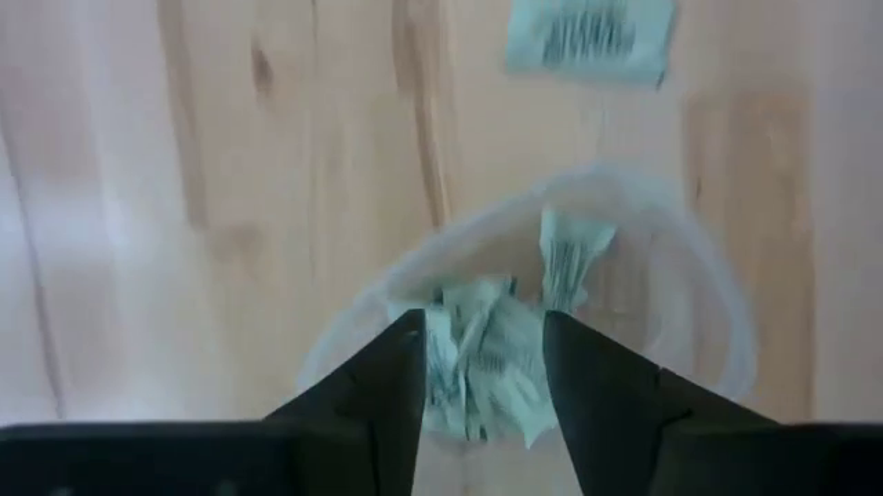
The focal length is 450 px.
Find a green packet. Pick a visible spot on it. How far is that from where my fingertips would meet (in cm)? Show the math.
Where the fingertips would meet: at (486, 330), depth ~ 11.0 cm
Green packet: at (577, 39), depth ~ 16.9 cm
Ahead = object depth - fingertip depth = 16.9 - 11.0 = 5.9 cm
Right of the fingertips ~ 4.0 cm
Down from the fingertips ~ -10.1 cm
Straight-line distance = sqrt(ahead**2 + right**2 + down**2) = sqrt(5.9**2 + 4.0**2 + (-10.1)**2) = 12.4 cm
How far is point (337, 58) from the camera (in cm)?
19.0
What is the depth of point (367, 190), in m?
0.193
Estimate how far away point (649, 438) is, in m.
0.061
